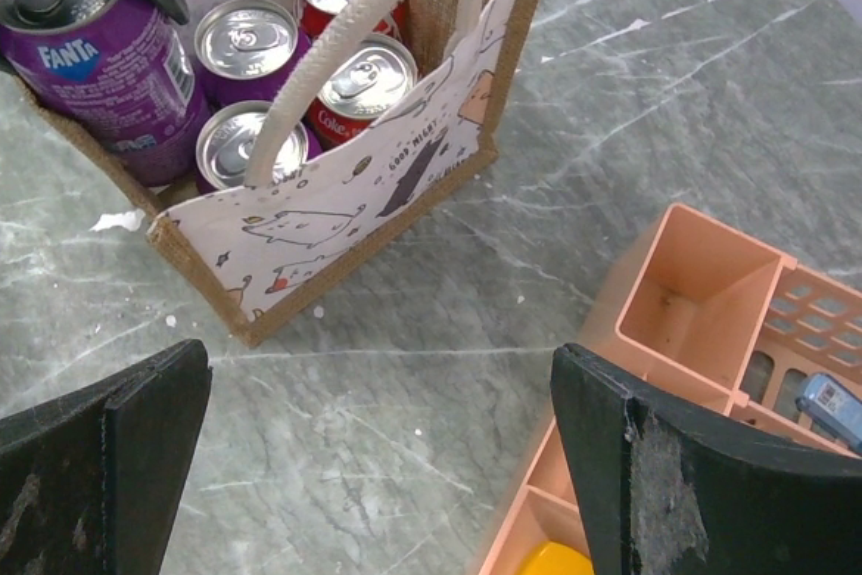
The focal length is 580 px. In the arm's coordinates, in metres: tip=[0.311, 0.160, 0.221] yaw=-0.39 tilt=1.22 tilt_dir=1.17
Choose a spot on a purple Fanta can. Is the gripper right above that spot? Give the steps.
Purple Fanta can: at (100, 55)
Spot straight below the gripper: (391, 428)
Error right in the image ≈ -0.111 m
Error up in the image ≈ 0.120 m
Image right, in the arm's axes = (cos(yaw), sin(yaw)) = (cos(-0.39), sin(-0.39)) = (0.925, -0.380)
Image up, in the arm's axes = (-sin(yaw), cos(yaw)) = (0.380, 0.925)
Move = error right × image right + error up × image up = -0.111 × (0.925, -0.380) + 0.120 × (0.380, 0.925) = (-0.057, 0.153) m
New position = tip + move = (0.311, 0.160) + (-0.057, 0.153) = (0.254, 0.313) m
Length of the move = √((-0.057)² + 0.153²) = 0.163 m
Lined up (within 0.02 m)? 0.163 ≥ 0.02, so no
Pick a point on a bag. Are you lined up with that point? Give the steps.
Bag: at (261, 246)
Spot straight below the gripper: (391, 428)
Error right in the image ≈ -0.064 m
Error up in the image ≈ 0.076 m
Image right, in the arm's axes = (cos(yaw), sin(yaw)) = (cos(-0.39), sin(-0.39)) = (0.925, -0.380)
Image up, in the arm's axes = (-sin(yaw), cos(yaw)) = (0.380, 0.925)
Move = error right × image right + error up × image up = -0.064 × (0.925, -0.380) + 0.076 × (0.380, 0.925) = (-0.030, 0.095) m
New position = tip + move = (0.311, 0.160) + (-0.030, 0.095) = (0.281, 0.255) m
Length of the move = √((-0.030)² + 0.095²) = 0.100 m
Lined up (within 0.02 m)? 0.100 ≥ 0.02, so no
